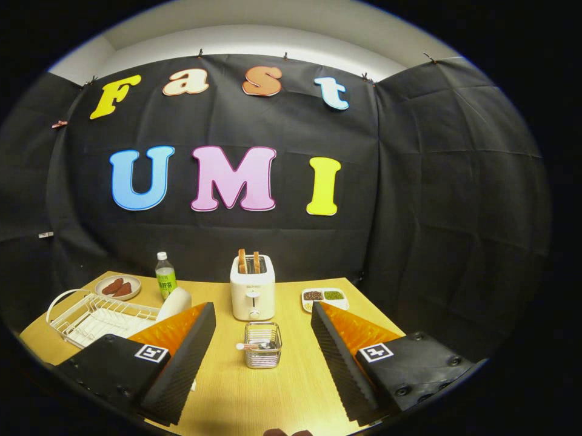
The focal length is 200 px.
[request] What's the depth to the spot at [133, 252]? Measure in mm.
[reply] It's about 670 mm away.
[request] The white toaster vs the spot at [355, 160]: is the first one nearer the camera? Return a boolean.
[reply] true
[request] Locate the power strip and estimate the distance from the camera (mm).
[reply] No power strip in view, so I can't say.
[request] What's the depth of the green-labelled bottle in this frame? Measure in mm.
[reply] 472 mm or so.
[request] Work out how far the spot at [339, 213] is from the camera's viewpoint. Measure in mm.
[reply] Somewhere near 955 mm.
